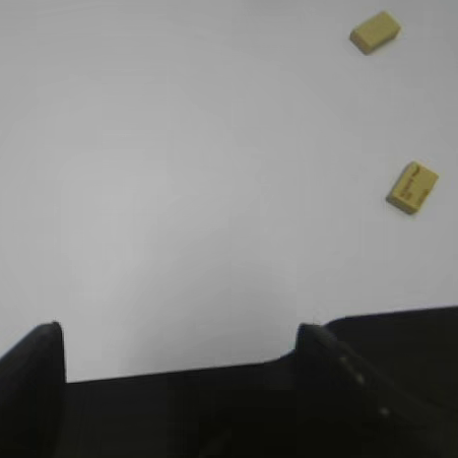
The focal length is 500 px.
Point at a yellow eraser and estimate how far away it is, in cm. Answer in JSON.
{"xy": [380, 29], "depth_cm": 38.4}
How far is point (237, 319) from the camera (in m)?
0.330
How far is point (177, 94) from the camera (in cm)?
38.2
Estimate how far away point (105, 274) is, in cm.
34.0
